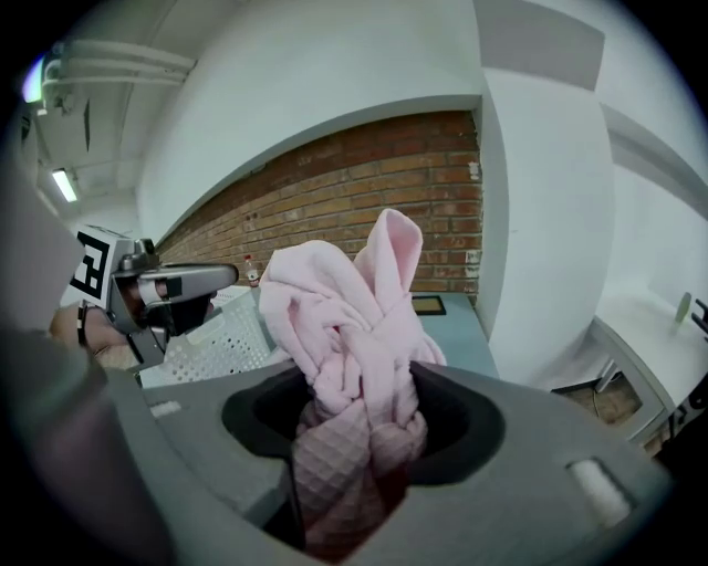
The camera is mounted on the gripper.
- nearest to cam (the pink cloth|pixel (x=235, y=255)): pink cloth
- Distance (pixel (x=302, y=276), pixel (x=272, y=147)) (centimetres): 73
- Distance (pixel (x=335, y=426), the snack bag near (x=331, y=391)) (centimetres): not in frame
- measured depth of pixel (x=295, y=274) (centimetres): 9
